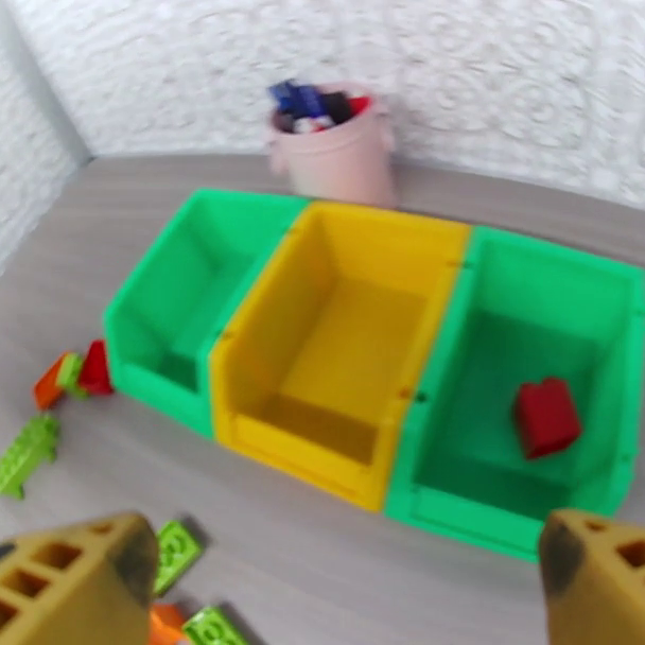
Query: Give me a length estimate for the yellow bin at x=389, y=222. Reply in plain English.
Result: I make the yellow bin at x=389, y=222 about 7.2 inches.
